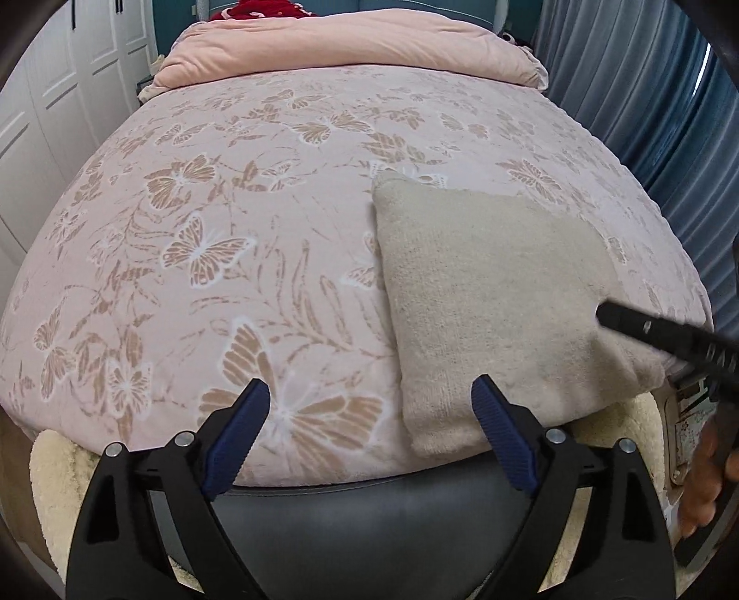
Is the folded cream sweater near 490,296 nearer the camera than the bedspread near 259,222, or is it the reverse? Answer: The folded cream sweater.
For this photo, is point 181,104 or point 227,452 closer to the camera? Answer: Point 227,452.
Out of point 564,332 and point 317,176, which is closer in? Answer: Point 564,332.
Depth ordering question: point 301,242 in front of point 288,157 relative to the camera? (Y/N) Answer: Y.
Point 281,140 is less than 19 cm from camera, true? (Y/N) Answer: N.
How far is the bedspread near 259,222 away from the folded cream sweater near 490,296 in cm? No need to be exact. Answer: About 25 cm.
